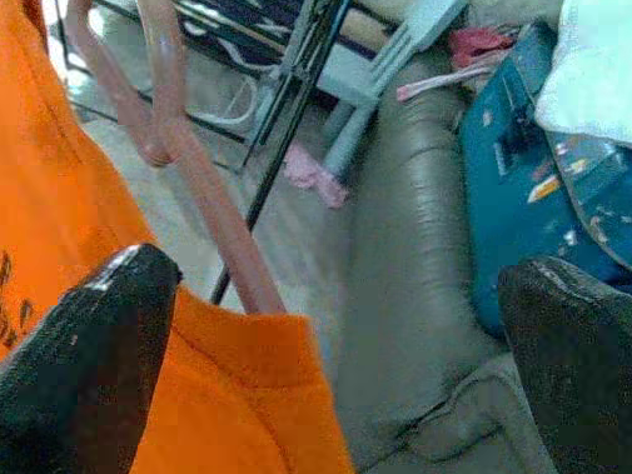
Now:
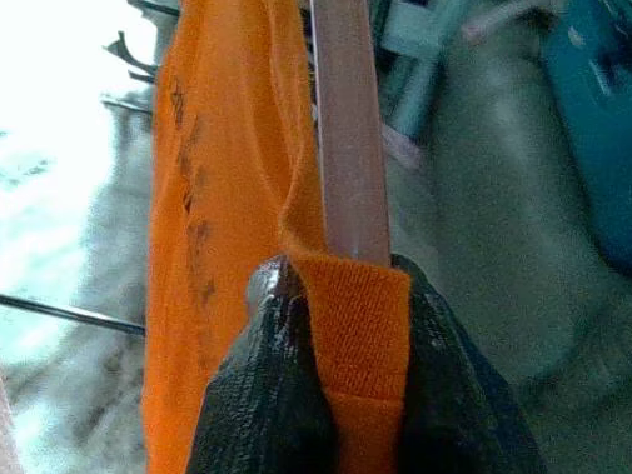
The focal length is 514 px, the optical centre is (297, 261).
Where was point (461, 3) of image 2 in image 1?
[400, 64]
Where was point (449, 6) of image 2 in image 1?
[391, 66]
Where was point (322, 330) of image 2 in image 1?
moved
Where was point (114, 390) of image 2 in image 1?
out of view
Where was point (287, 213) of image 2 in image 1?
moved
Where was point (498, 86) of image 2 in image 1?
[419, 147]
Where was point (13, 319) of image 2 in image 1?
out of view
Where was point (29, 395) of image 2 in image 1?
out of view
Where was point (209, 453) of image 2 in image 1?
on the gripper
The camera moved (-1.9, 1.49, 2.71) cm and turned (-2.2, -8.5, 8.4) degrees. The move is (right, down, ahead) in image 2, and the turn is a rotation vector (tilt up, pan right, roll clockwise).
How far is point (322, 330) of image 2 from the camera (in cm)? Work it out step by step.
Match in image 1: it moved, so can't triangulate
Estimated depth ≈ 6.3 cm
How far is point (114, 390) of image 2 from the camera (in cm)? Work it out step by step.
Match in image 1: out of view, so can't triangulate
Estimated depth ≈ 82.6 cm
